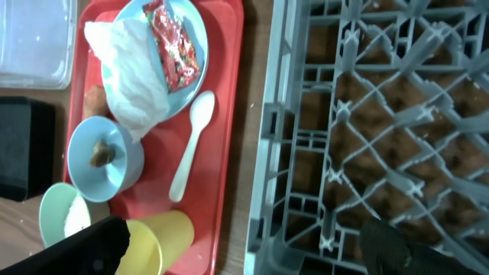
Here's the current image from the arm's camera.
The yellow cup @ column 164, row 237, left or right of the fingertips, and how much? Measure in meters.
0.087 meters left
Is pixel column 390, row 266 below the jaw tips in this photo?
yes
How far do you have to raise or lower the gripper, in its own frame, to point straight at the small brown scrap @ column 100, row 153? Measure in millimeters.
99 millimeters down
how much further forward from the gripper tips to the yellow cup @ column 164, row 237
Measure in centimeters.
approximately 13.2 centimeters
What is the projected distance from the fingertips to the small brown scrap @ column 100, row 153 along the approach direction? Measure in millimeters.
approximately 240 millimeters
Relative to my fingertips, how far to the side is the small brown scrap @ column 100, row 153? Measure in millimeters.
206 millimeters left
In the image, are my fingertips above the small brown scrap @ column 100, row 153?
no
